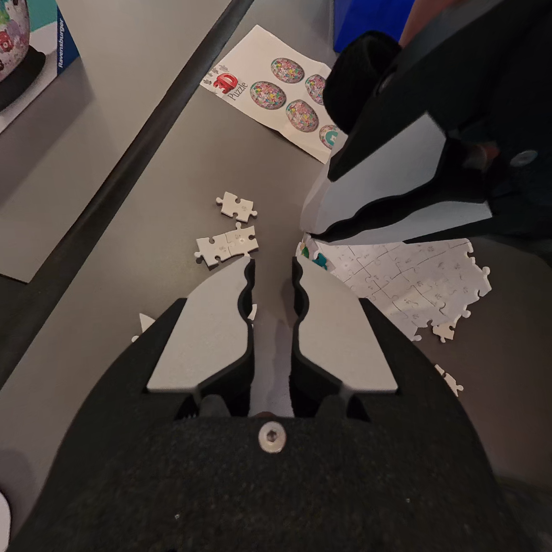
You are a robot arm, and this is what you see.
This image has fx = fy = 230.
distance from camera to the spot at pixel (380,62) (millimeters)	84
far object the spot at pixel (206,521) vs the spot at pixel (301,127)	spot at pixel (301,127)
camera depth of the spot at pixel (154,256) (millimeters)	206
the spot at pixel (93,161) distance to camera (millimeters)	214
